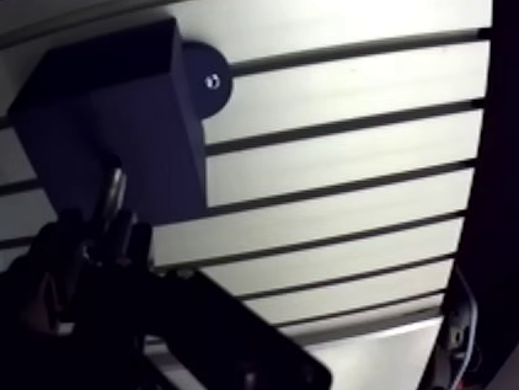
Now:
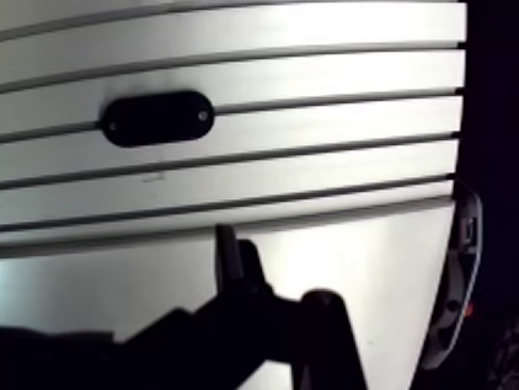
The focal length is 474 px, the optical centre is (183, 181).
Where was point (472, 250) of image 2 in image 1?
[462, 355]
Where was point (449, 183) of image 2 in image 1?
[439, 296]
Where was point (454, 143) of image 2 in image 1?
[448, 262]
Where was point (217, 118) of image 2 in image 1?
hidden
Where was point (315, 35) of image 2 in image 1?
[245, 189]
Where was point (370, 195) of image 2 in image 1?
[337, 319]
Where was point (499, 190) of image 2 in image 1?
out of view
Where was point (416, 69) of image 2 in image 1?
[398, 202]
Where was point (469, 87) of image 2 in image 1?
[502, 28]
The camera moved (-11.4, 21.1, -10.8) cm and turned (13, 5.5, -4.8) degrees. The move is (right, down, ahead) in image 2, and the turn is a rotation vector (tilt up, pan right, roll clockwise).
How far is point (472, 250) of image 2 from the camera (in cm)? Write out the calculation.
In image 1: (462, 355)
Lens distortion: too large to triangulate
Depth: about 48.7 cm
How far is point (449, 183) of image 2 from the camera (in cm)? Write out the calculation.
In image 1: (439, 296)
Lens distortion: too large to triangulate
Depth: about 48.0 cm
